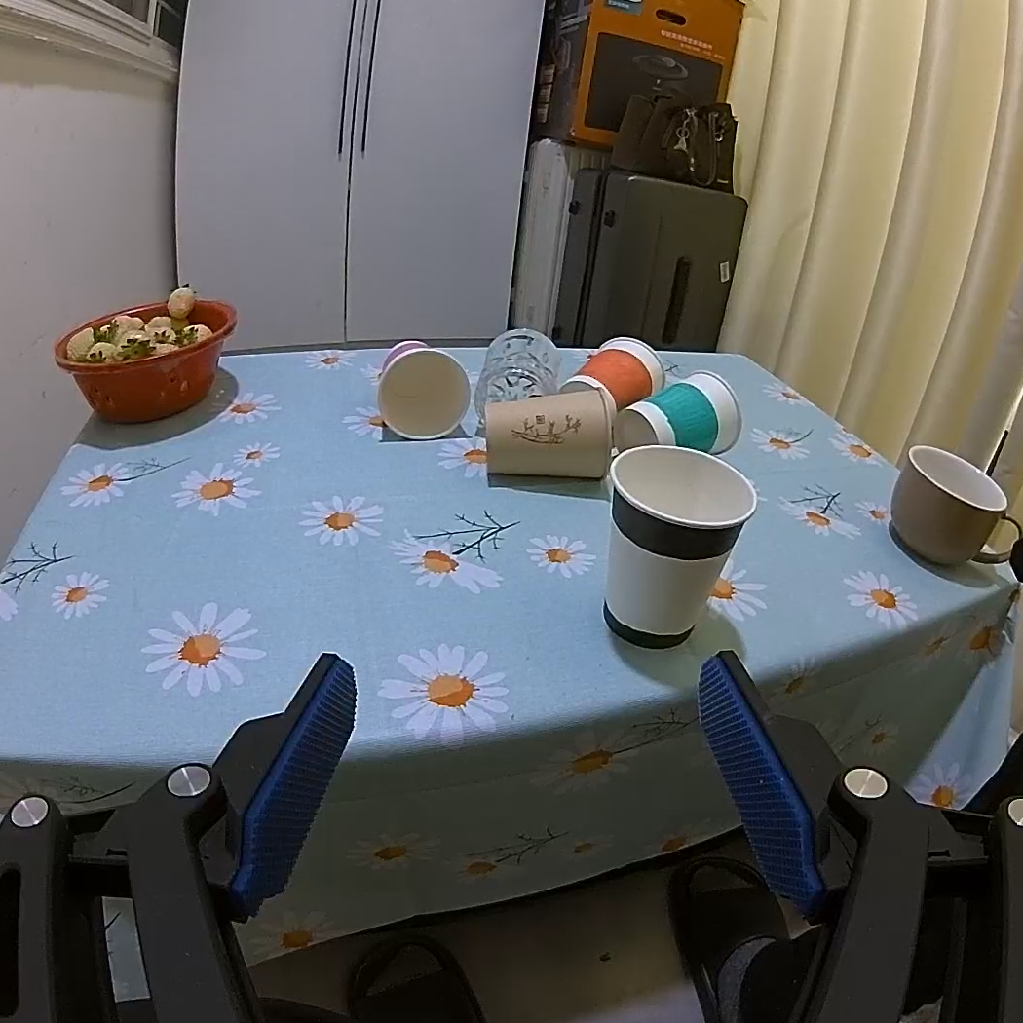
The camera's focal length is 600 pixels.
<question>For the slowest grab of the black-banded paper cup @ (682, 497), should the gripper parked at the right or left edge of the picture be used? Answer in JSON.</question>
<answer>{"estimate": "left"}</answer>
<question>If the gripper always grabs whichever remaining object is closest to the camera, would it grab the black-banded paper cup @ (682, 497) later than the teal cup @ (693, 414)? Answer in JSON.</question>
<answer>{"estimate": "no"}</answer>
<question>One statement says the black-banded paper cup @ (682, 497) is right of the image centre; another says it is left. Which should be rejected, the first or the second? Answer in JSON.</question>
<answer>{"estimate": "the second"}</answer>
